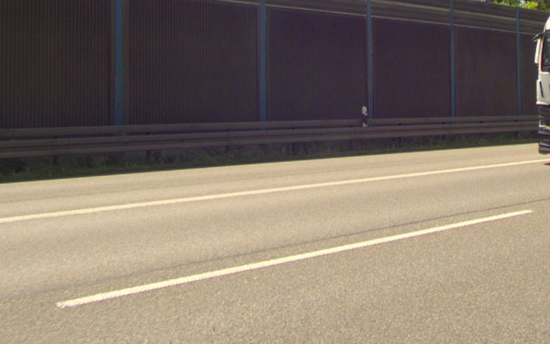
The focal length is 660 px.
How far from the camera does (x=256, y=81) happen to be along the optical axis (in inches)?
689

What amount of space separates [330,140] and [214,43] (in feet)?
14.7

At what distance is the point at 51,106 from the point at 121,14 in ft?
8.55

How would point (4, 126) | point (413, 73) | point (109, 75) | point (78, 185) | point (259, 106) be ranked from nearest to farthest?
point (78, 185)
point (4, 126)
point (109, 75)
point (259, 106)
point (413, 73)

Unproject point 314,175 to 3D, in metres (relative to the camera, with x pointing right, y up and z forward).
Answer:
(0.76, -0.06, 12.33)

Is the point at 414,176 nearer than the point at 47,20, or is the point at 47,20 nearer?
the point at 414,176

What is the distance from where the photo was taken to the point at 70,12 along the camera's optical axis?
47.8ft

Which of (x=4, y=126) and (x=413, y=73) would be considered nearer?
(x=4, y=126)

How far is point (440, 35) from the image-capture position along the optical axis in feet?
71.0

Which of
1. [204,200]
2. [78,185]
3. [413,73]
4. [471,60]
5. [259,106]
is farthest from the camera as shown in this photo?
[471,60]

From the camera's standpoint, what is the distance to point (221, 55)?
1685cm

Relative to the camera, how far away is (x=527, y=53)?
2458cm

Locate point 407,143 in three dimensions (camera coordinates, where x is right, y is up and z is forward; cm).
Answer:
(399, 80, 1949)

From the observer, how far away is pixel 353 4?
63.8ft

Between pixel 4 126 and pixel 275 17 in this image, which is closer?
pixel 4 126

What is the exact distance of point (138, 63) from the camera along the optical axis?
15564mm

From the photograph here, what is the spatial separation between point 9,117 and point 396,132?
33.2 feet

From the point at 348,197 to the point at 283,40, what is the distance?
920 centimetres

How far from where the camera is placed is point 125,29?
1541 cm

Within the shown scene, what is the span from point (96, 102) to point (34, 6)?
2364 millimetres

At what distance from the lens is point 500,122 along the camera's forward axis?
21.6m

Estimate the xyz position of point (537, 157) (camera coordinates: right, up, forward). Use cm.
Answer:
(636, 31, 1546)

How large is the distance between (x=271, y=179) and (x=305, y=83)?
709 cm
